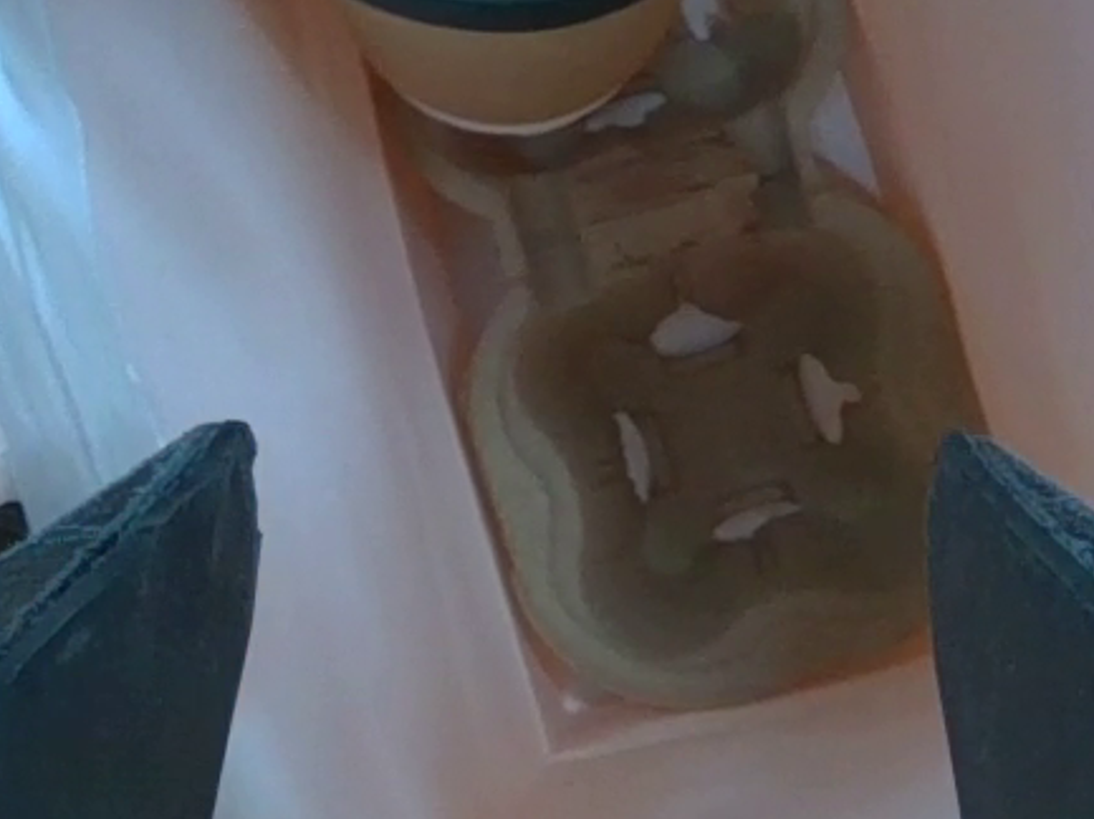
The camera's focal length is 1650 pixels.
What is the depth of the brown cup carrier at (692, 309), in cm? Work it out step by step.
Real size ≈ 10.5 cm
Edge pixels: (465, 380), (909, 243)
Size in the image = √((909 - 465)² + (380 - 243)²) = 465 px
Distance = focal length × real size / size in the image = 1650 × 10.5 / 465 = 37.3 cm
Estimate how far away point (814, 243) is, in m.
0.371
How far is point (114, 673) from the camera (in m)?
0.104
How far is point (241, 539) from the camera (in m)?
0.140
